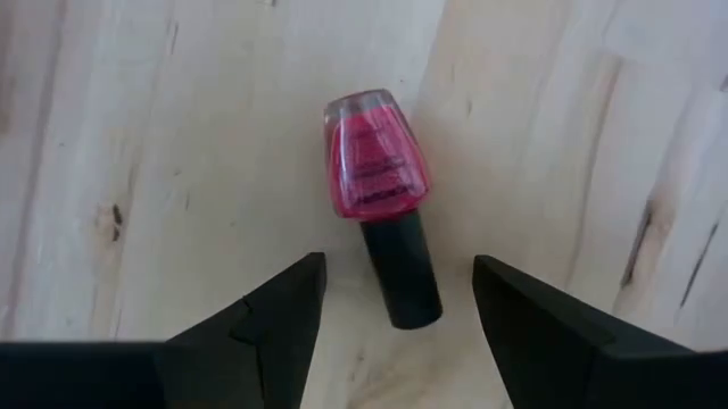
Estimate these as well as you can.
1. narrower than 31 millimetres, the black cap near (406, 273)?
Yes
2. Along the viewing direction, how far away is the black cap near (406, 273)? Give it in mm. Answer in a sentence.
The z-distance from the camera to the black cap near (406, 273) is 97 millimetres.
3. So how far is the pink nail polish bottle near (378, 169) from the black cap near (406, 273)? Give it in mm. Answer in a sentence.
The Euclidean distance from the pink nail polish bottle near (378, 169) to the black cap near (406, 273) measures 29 millimetres.
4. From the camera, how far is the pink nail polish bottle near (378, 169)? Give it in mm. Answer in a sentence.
The pink nail polish bottle near (378, 169) lies at roughly 89 millimetres from the camera.
